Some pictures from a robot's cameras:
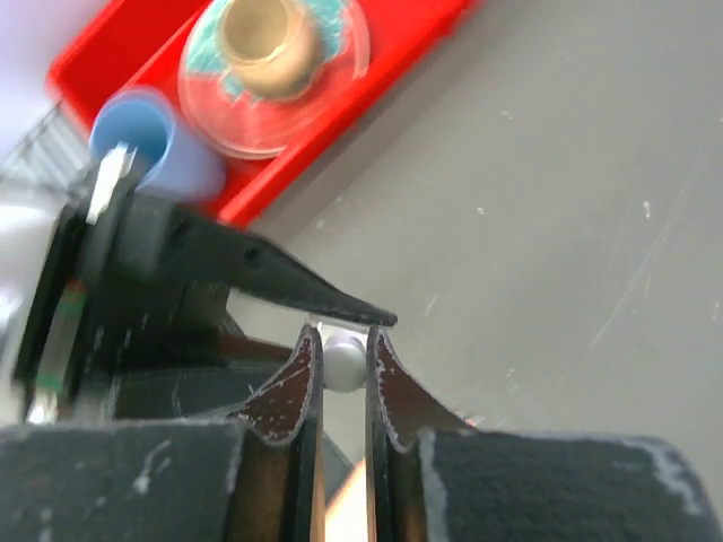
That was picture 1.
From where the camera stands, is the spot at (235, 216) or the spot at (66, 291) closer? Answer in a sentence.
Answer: The spot at (66, 291) is in front.
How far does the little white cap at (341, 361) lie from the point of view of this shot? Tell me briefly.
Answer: 113mm.
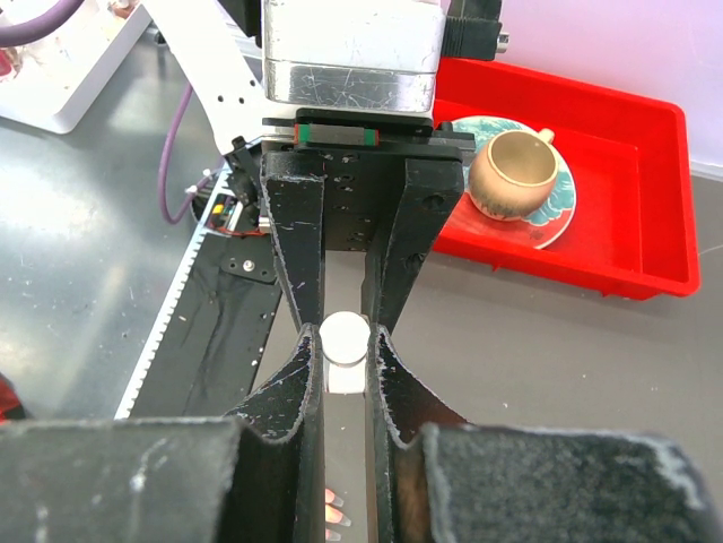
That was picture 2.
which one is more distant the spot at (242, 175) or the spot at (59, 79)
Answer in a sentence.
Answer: The spot at (59, 79) is more distant.
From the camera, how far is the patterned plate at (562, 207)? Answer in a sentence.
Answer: The patterned plate at (562, 207) sits about 587mm away.
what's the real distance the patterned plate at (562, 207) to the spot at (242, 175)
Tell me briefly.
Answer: Best guess: 412mm.
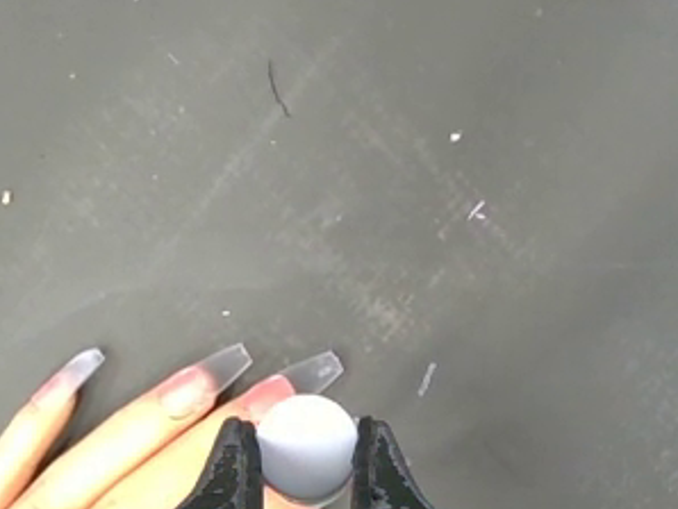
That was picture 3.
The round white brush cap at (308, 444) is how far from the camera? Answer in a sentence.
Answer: It's roughly 128mm from the lens.
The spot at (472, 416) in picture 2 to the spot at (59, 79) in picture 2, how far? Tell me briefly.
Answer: Around 697mm.
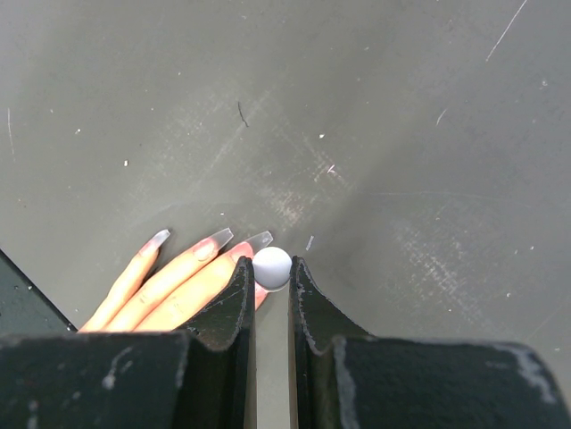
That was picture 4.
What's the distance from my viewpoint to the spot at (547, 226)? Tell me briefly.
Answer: Looks like 153mm.
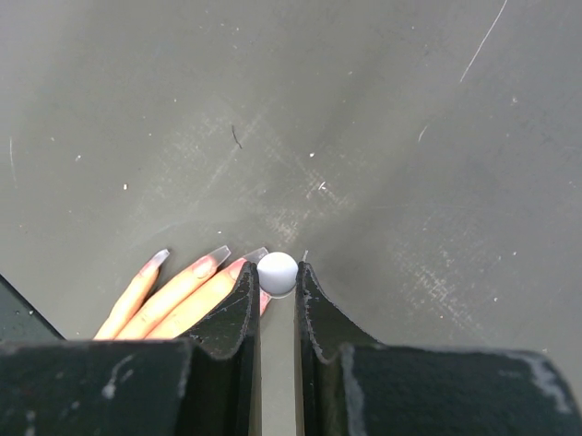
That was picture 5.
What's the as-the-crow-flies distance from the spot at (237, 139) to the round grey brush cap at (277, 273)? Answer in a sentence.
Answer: My estimate is 92mm.
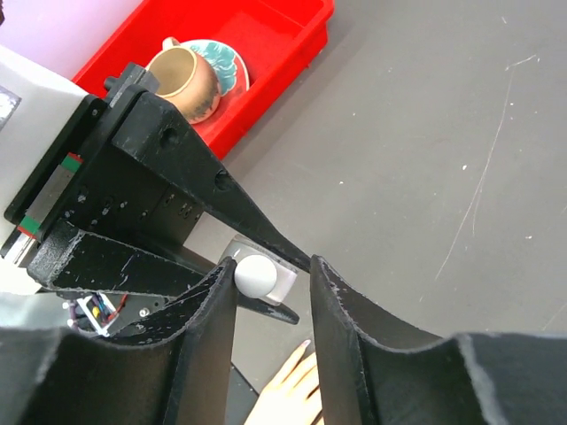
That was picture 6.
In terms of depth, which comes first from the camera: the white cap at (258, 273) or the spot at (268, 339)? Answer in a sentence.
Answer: It looks like the white cap at (258, 273) is nearer.
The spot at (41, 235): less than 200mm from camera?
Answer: Yes
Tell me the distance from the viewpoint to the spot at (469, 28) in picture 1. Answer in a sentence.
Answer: It's about 487mm away.
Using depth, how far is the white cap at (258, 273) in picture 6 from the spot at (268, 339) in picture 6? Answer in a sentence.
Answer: It comes to 366mm.
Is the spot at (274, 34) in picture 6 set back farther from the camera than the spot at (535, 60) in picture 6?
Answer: Yes
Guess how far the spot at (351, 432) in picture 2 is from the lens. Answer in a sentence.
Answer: The spot at (351, 432) in picture 2 sits about 69mm away.
